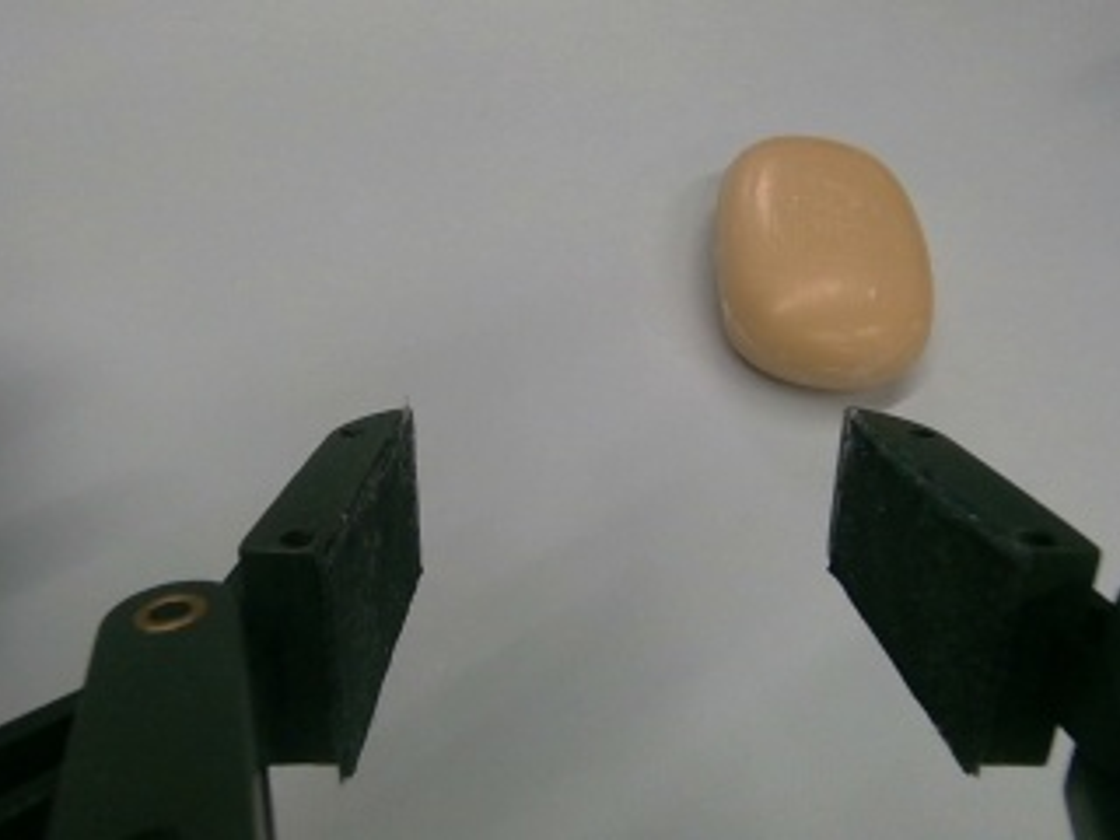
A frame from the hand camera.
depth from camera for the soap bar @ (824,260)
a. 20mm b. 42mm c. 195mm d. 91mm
c
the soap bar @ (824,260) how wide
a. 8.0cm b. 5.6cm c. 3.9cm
b
